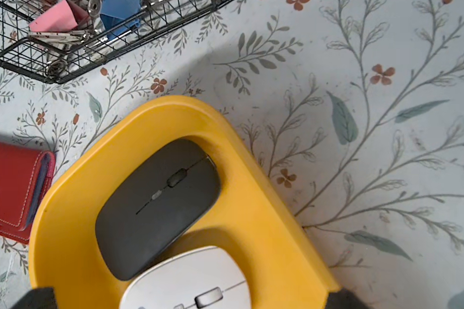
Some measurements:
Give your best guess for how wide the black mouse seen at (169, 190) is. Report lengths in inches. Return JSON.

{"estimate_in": 2.2}

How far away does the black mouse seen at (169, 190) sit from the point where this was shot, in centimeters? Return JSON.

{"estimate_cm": 23.2}

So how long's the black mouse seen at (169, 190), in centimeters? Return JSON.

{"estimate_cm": 10.8}

